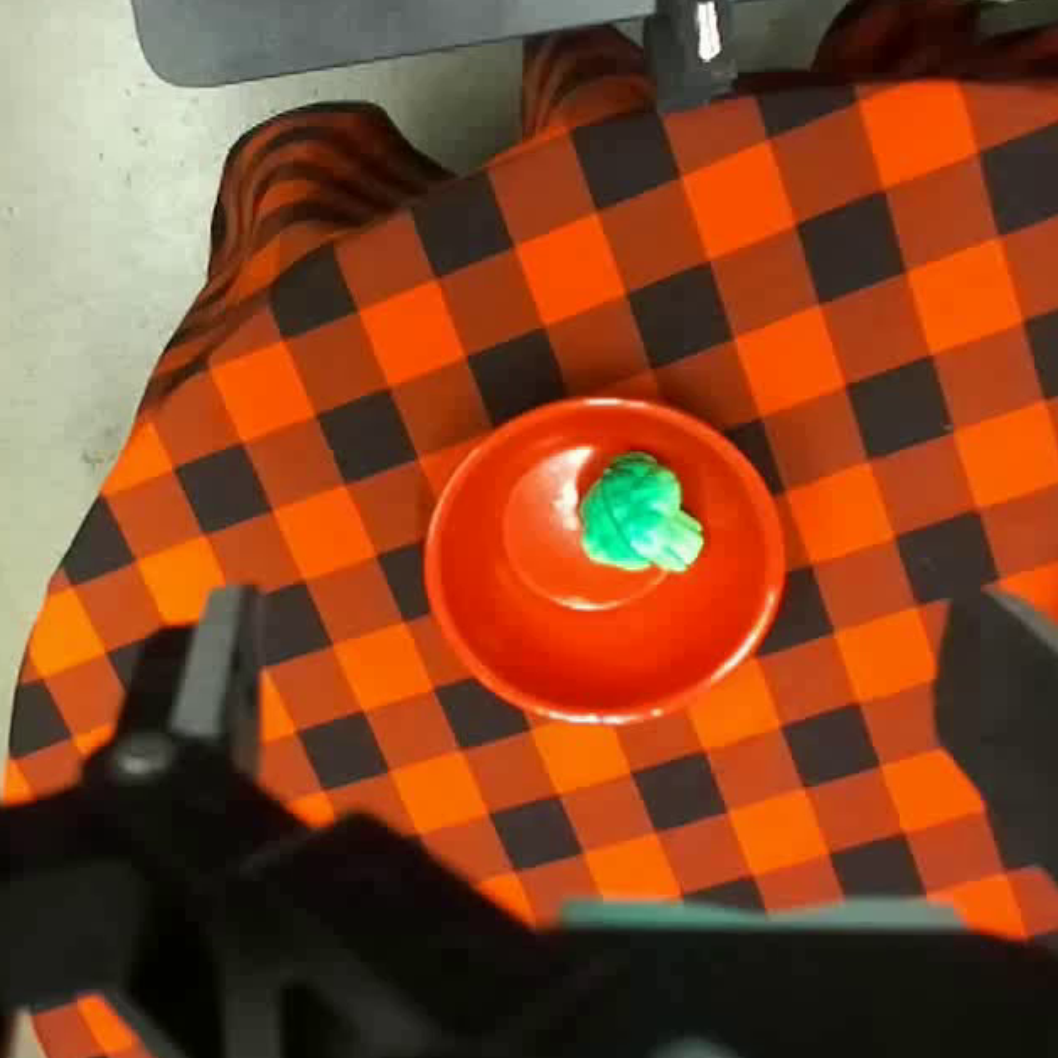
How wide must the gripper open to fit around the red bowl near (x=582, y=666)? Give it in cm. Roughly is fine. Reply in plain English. Measured across, the red bowl near (x=582, y=666) comes to 17 cm.
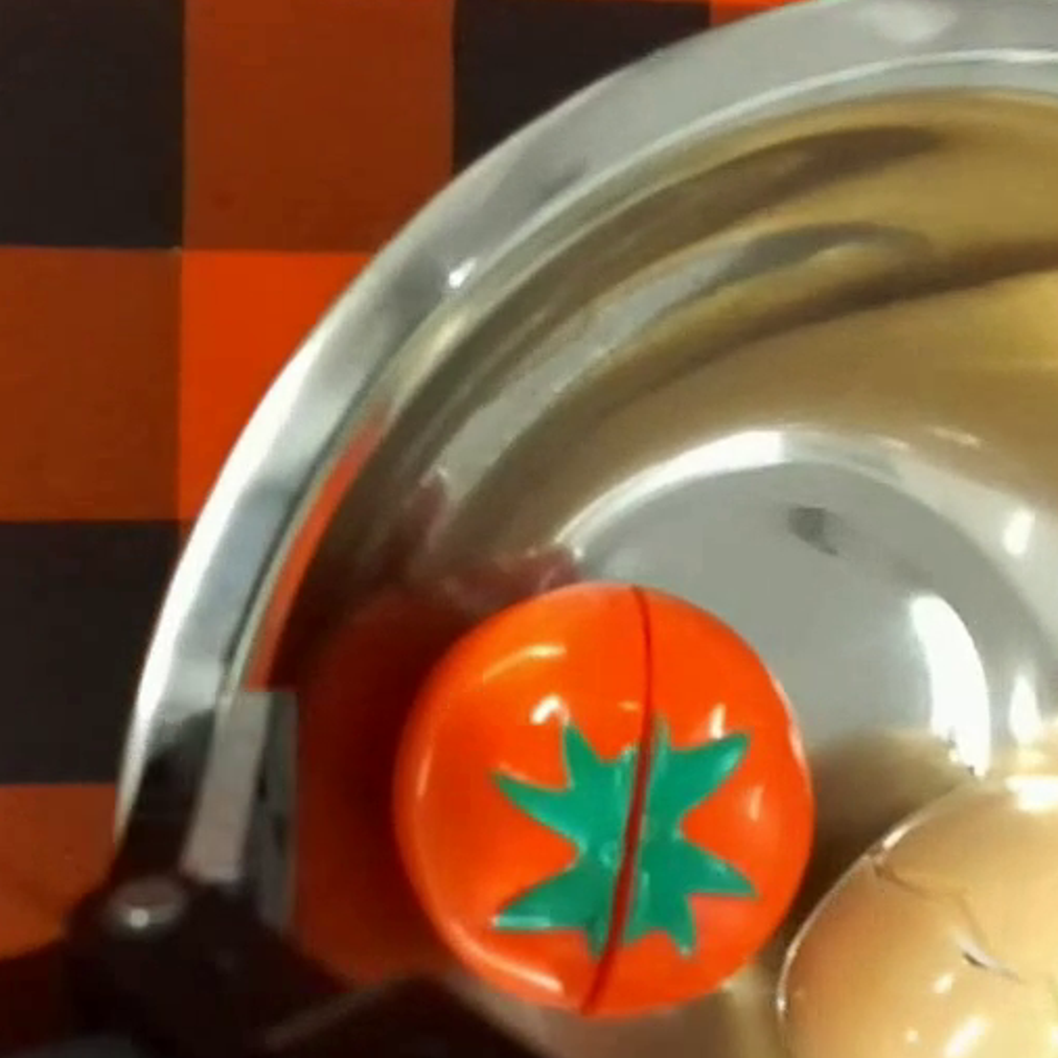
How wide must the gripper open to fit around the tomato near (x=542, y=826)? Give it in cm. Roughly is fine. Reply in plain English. Measured across, the tomato near (x=542, y=826) comes to 6 cm.
